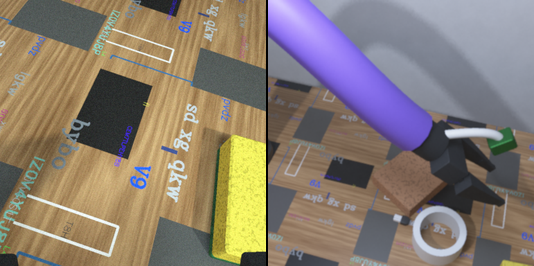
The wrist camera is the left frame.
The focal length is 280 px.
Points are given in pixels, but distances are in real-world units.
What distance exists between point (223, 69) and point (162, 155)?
0.15 metres

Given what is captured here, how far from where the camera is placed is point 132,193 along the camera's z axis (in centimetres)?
25.5

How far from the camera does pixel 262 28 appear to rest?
0.41 m

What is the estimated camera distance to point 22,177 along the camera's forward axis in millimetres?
245

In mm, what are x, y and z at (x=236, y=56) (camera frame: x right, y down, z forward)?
(134, -99, 367)

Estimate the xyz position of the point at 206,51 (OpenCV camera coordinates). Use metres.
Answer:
(0.094, -0.104, 0.362)

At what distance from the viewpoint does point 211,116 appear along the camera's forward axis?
313 millimetres

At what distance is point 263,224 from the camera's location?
0.22 meters

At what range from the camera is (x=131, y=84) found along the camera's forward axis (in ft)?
1.04

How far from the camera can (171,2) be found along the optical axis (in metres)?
0.40

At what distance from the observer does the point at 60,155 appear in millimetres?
261

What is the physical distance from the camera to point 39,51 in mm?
317

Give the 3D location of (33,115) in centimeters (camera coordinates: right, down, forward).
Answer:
(-9.8, -1.8, 27.7)

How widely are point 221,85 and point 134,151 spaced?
0.467 feet
